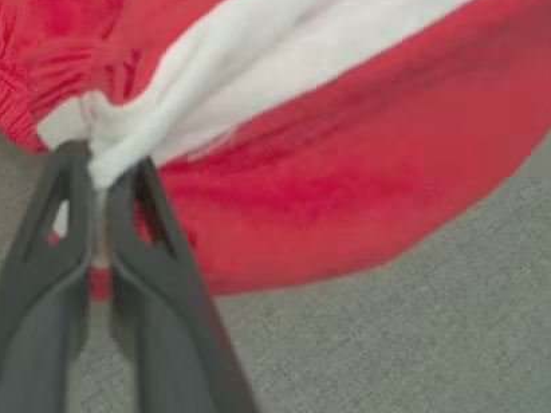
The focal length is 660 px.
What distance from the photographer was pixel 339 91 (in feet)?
0.388

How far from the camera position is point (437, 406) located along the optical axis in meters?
0.304

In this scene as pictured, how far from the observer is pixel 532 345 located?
1.090 feet

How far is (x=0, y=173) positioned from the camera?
0.239 metres

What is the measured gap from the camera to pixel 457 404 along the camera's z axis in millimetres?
309

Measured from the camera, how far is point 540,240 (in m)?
0.341

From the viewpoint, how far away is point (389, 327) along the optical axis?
29.6cm
